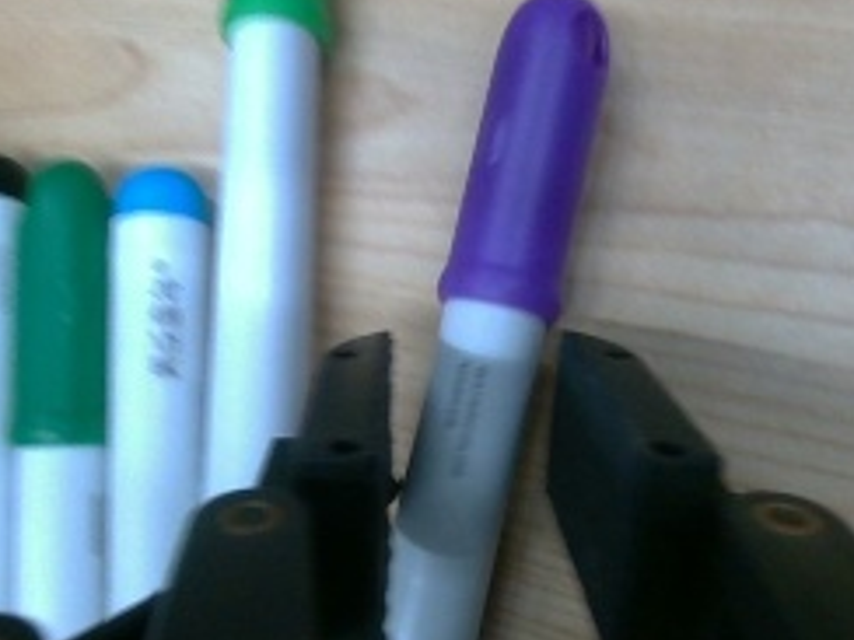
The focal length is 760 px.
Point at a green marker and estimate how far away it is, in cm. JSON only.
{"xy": [68, 218], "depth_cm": 12.1}
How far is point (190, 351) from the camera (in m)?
0.115
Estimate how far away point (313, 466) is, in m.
0.072
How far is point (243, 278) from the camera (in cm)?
11.4
